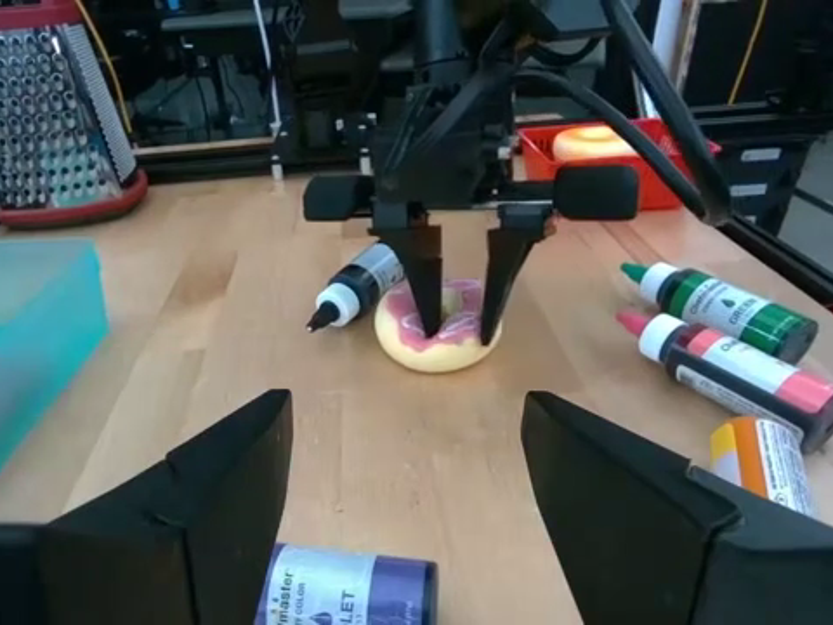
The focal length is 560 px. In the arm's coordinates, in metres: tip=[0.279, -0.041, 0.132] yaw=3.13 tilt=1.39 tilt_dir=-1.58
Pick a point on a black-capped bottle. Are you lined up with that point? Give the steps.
Black-capped bottle: pixel (358, 287)
Going straight down, the gripper lands: below the image
Error right in the image ≈ -0.013 m
Error up in the image ≈ 0.268 m
Image right, in the arm's axes = (cos(yaw), sin(yaw)) = (cos(3.13), sin(3.13)) = (-1.000, 0.012)
Image up, in the arm's axes = (-sin(yaw), cos(yaw)) = (-0.012, -1.000)
Move = error right × image right + error up × image up = -0.013 × (-1.000, 0.012) + 0.268 × (-0.012, -1.000) = (0.010, -0.268) m
Goal = tip + move = (0.279, -0.041) + (0.010, -0.268) = (0.289, -0.309) m
Length of the move = √(0.010² + (-0.268)²) = 0.268 m
Lined up (within 0.02 m)? 0.268 ≥ 0.02, so no
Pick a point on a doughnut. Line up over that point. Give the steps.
Doughnut: pixel (401, 349)
Going straight down, the gripper lands: below the image
Error right in the image ≈ 0.014 m
Error up in the image ≈ 0.210 m
Image right, in the arm's axes = (cos(yaw), sin(yaw)) = (cos(3.13), sin(3.13)) = (-1.000, 0.012)
Image up, in the arm's axes = (-sin(yaw), cos(yaw)) = (-0.012, -1.000)
Move = error right × image right + error up × image up = 0.014 × (-1.000, 0.012) + 0.210 × (-0.012, -1.000) = (-0.017, -0.210) m
Goal = tip + move = (0.279, -0.041) + (-0.017, -0.210) = (0.262, -0.251) m
Length of the move = √((-0.017)² + (-0.210)²) = 0.211 m
Already lined up (within 0.02 m)? 0.211 ≥ 0.02, so no
